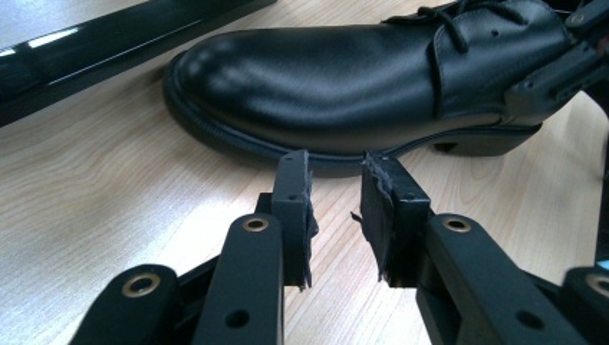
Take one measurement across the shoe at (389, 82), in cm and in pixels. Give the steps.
Actual size ≈ 7.9 cm
Edges: (383, 22), (397, 154)
Size in the image = √((397 − 383)² + (154 − 22)²) = 133 px
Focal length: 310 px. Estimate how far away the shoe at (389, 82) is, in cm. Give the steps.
Distance from the camera = focal length × actual size / size in the image = 310 × 7.9 / 133 = 18.4 cm
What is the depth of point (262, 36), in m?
0.167
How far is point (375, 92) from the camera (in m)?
0.161
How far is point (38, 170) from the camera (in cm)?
14.4
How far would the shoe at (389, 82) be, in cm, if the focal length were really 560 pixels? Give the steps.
Distance from the camera = focal length × actual size / size in the image = 560 × 7.9 / 133 = 33.3 cm
